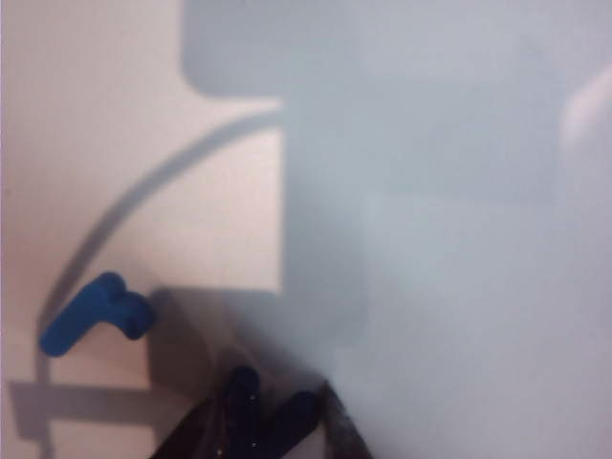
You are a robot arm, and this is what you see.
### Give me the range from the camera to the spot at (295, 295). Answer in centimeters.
It's 9.7 cm away.

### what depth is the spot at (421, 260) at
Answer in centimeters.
Looks like 9.2 cm.

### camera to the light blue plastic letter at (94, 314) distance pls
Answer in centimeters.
It's about 9.6 cm away.

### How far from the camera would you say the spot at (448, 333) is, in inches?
The camera is 3.8 in from the spot at (448, 333).

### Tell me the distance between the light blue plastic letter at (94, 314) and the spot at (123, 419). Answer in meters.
~0.033 m

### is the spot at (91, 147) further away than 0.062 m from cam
Yes

